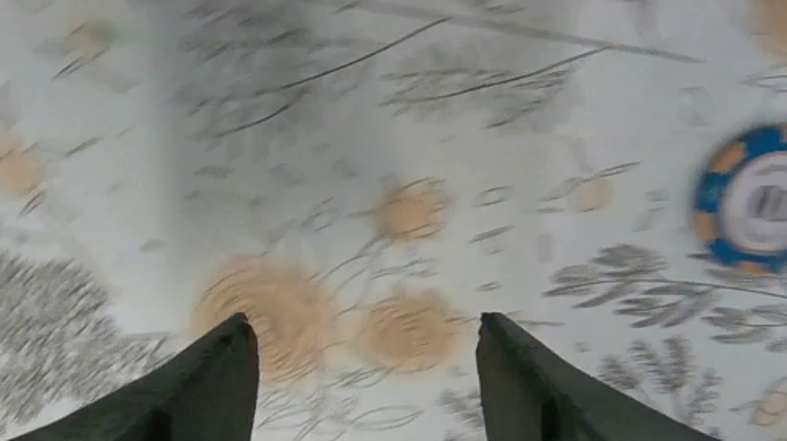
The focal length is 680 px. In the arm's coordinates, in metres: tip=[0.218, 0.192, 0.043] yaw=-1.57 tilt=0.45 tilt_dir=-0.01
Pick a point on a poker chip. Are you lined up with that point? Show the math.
Poker chip: pixel (773, 176)
Spot straight below the gripper: (367, 250)
Error right in the picture ≈ 0.108 m
Error up in the picture ≈ 0.021 m
Picture right, in the arm's axes = (cos(yaw), sin(yaw)) = (cos(-1.57), sin(-1.57)) = (0.001, -1.000)
Picture up, in the arm's axes = (-sin(yaw), cos(yaw)) = (1.000, 0.001)
Move = error right * picture right + error up * picture up = 0.108 * (0.001, -1.000) + 0.021 * (1.000, 0.001) = (0.021, -0.108) m
Goal = tip + move = (0.218, 0.192) + (0.021, -0.108) = (0.239, 0.084) m
Distance to move = sqrt(0.021^2 + (-0.108)^2) = 0.110 m
Lined up (within 0.02 m)? 0.110 >= 0.02, so no
